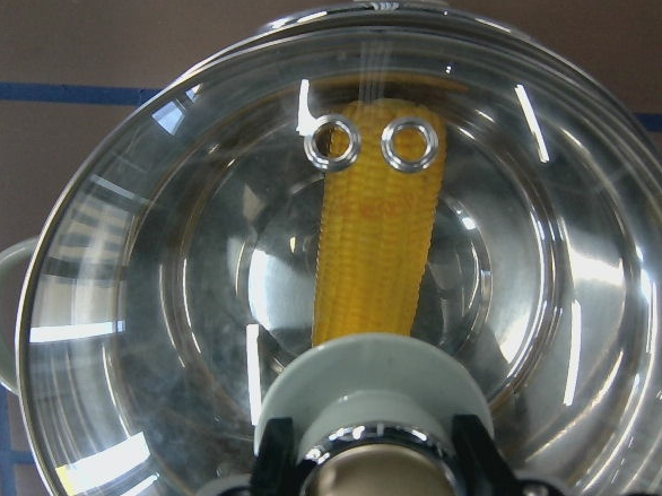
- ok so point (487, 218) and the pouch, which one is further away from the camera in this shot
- not in frame
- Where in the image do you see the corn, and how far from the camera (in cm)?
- (374, 252), 22.3 cm
